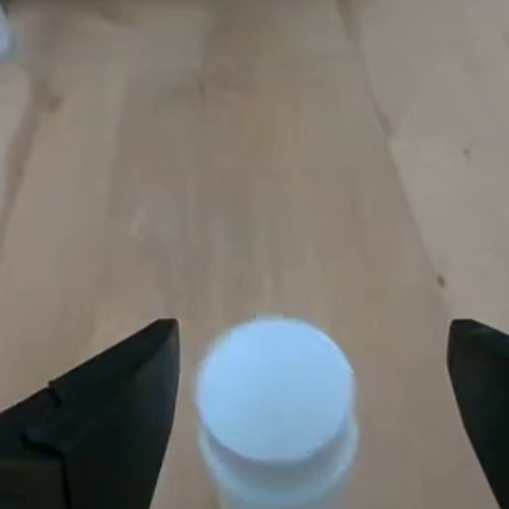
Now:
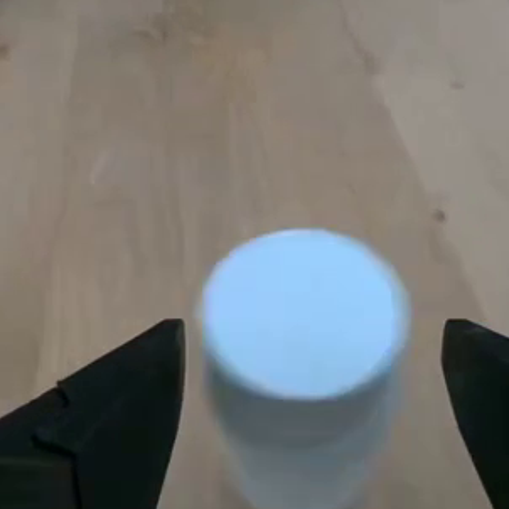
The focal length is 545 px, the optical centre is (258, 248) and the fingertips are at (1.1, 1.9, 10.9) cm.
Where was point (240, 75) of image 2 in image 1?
[267, 133]
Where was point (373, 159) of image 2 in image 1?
[383, 221]
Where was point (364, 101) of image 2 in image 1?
[379, 164]
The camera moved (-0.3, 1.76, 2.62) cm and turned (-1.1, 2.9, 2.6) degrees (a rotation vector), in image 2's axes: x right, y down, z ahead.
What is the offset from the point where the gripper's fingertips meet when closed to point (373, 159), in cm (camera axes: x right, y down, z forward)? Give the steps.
In image 1: (383, 221)
Lens distortion: small
Without the rotation = (383, 221) rotated by (1.1, -2.9, -2.6) degrees = (353, 206)
Shift in y = 206 - 159 = 47 px
Pixels from centre = 206 - 248 = -42 px
Depth = (focal length × move down - pixels from centre × move ahead) / shift = (545 × 1.76 - (-42) × 2.62) / 47 = (959.2 - (-110.04)) / 47 = 1069.24 / 47 = 22.7 cm
Right of the camera = (x - centre x) × depth / focal length = (373 - 258) × 22.7 / 545 = 4.8 cm
Down from the camera = (y - centre y) × depth / focal length = (159 - 248) × 22.7 / 545 = -3.7 cm
From the fingertips = (right, down, depth) - fingertips = (4.8, -3.7, 22.7) - (1.1, 1.9, 10.9) = (3.7, -5.6, 11.8) cm
Would the fingertips close on that exact spot? no
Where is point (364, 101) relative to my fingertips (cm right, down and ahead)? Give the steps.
In image 1: (379, 164)
Lens distortion: small
Without the rotation = (379, 164) rotated by (1.1, -2.9, -2.6) degrees = (347, 149)
Shift in y = 149 - 101 = 48 px
Pixels from centre = 149 - 248 = -99 px
Depth = (focal length × move down - pixels from centre × move ahead) / shift = (545 × 1.76 - (-99) × 2.62) / 48 = (959.2 - (-259.38)) / 48 = 1218.58 / 48 = 25.4 cm
Right of the camera = (x - centre x) × depth / focal length = (364 - 258) × 25.4 / 545 = 4.9 cm
Down from the camera = (y - centre y) × depth / focal length = (101 - 248) × 25.4 / 545 = -6.9 cm
From the fingertips = (right, down, depth) - fingertips = (4.9, -6.9, 25.4) - (1.1, 1.9, 10.9) = (3.8, -8.8, 14.5) cm
Would the fingertips close on that exact spot? no
